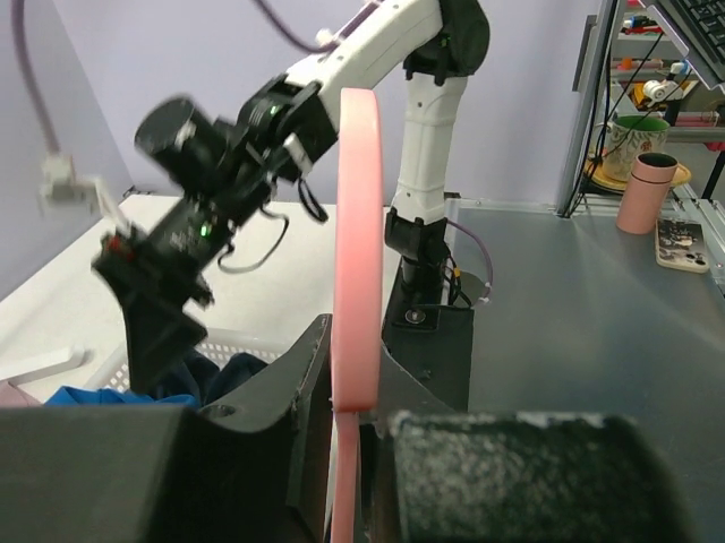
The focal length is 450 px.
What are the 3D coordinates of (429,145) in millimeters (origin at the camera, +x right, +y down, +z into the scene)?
(87, -165, 557)

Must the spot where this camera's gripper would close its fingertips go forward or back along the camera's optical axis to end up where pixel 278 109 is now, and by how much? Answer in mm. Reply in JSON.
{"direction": "forward", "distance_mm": 237}

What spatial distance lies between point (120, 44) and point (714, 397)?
46.98 inches

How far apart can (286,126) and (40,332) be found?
627 mm

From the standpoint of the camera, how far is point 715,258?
0.754 m

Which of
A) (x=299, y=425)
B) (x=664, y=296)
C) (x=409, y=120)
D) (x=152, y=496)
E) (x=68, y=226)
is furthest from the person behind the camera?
(x=68, y=226)

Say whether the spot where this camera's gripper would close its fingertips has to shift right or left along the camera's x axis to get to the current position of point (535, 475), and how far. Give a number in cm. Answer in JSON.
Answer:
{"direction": "right", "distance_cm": 1.7}

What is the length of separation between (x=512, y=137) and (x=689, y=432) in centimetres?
57.3

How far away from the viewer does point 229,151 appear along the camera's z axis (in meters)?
0.361

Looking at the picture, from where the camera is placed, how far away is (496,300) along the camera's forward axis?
2.350 feet

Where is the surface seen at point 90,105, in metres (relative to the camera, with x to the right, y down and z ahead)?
(-0.613, -0.389, 1.000)

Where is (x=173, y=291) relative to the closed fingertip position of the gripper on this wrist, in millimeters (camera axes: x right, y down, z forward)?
(-151, -5, 222)

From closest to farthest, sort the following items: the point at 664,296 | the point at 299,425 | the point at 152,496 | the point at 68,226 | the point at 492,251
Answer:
the point at 152,496, the point at 299,425, the point at 664,296, the point at 492,251, the point at 68,226

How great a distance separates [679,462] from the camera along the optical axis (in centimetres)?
49.4

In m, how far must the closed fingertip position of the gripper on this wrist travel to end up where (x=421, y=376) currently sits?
0.479

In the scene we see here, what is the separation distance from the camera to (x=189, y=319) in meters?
0.360

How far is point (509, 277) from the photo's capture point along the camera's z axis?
0.756 meters

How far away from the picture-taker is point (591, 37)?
707 millimetres

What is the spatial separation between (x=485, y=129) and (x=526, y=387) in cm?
51.3

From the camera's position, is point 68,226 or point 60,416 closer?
point 60,416

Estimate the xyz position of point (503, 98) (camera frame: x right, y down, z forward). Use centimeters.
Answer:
(26.5, -32.9, 81.8)

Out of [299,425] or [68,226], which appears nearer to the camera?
[299,425]

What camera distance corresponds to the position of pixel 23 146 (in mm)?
857

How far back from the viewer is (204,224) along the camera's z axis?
1.229 ft

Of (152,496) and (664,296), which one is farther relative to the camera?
(664,296)

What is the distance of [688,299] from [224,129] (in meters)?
0.718

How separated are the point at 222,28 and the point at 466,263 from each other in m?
0.641
